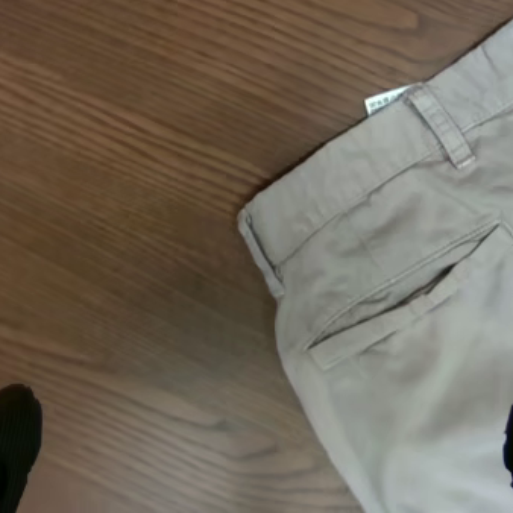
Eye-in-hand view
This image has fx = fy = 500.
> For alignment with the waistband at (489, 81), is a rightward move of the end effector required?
yes
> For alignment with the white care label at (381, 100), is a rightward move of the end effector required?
yes
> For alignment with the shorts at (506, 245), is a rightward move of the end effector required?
yes
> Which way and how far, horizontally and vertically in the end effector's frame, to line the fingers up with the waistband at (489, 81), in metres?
right: 0.128 metres, then up: 0.029 metres
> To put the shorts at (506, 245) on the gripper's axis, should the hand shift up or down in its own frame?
down
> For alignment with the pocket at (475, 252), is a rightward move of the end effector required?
yes
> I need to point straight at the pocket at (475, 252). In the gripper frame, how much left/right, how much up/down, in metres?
right: 0.123 metres, then down: 0.068 metres
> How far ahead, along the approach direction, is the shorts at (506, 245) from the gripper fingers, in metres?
approximately 0.200 metres
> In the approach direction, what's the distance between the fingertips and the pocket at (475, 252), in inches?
approximately 7.9 inches
